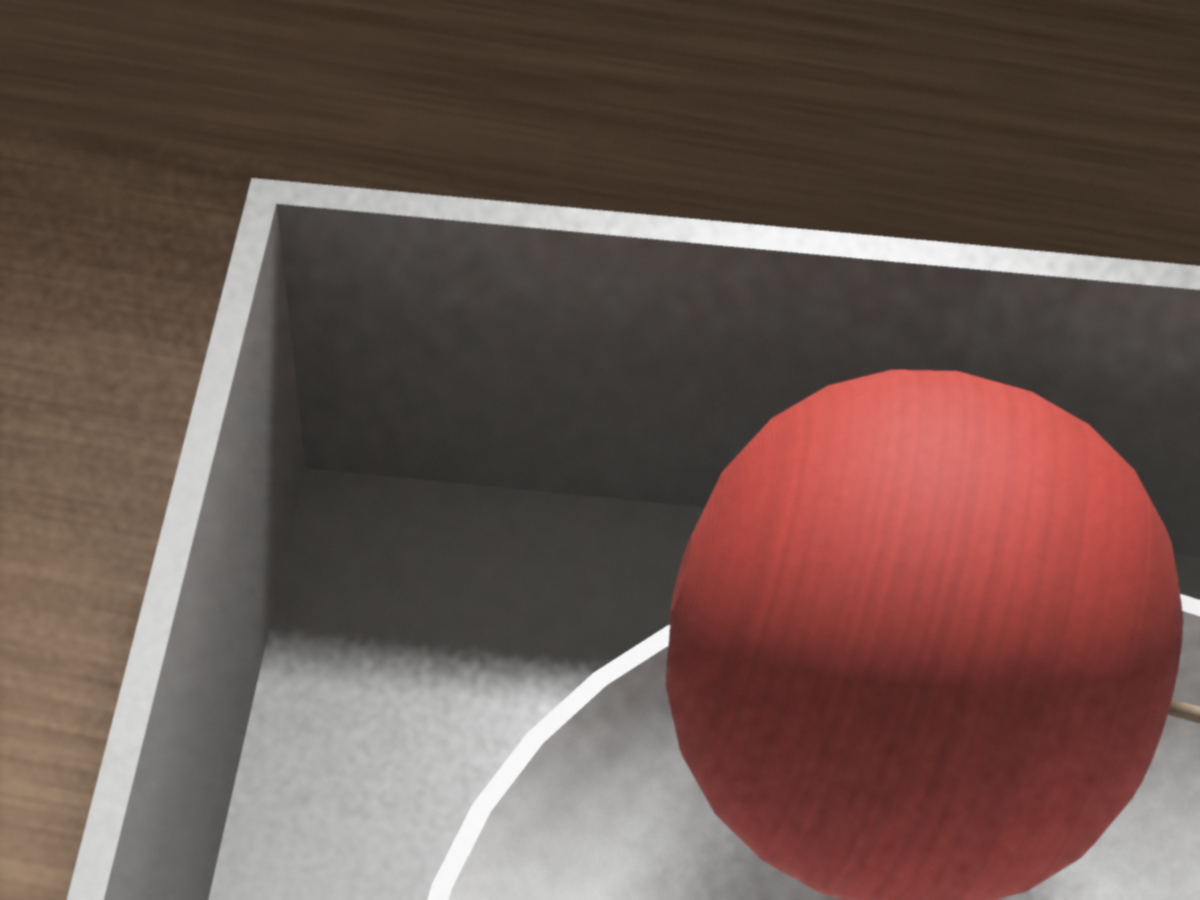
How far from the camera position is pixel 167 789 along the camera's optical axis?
49.7cm

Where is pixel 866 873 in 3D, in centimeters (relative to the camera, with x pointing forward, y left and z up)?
(46.6, -3.8, -6.1)

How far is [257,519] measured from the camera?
552 mm

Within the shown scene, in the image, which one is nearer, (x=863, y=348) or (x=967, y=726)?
(x=967, y=726)

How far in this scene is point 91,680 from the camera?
57.2cm

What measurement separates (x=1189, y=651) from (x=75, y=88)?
10.47 inches

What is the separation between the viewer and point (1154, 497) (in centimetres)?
57.4

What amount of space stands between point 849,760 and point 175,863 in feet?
0.387

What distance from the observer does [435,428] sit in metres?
0.583

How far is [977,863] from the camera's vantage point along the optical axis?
46.2 cm

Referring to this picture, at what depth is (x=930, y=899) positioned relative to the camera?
1.548ft

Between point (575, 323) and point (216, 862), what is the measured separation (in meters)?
0.110

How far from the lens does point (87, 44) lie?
669 mm

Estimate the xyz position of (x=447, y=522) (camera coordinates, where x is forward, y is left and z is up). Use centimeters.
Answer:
(59.0, 2.8, -1.3)

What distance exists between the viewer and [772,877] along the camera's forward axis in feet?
1.746

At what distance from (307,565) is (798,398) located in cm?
9.4

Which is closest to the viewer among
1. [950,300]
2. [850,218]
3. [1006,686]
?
[1006,686]

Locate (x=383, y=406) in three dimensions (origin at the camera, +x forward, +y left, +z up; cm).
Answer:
(58.0, 3.9, 0.8)

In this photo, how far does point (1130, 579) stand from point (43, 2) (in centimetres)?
31.0

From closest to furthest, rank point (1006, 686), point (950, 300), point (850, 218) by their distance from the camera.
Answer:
1. point (1006, 686)
2. point (950, 300)
3. point (850, 218)

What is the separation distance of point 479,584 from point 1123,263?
0.130m

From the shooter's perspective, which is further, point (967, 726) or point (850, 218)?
point (850, 218)

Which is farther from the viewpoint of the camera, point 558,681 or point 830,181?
point 830,181
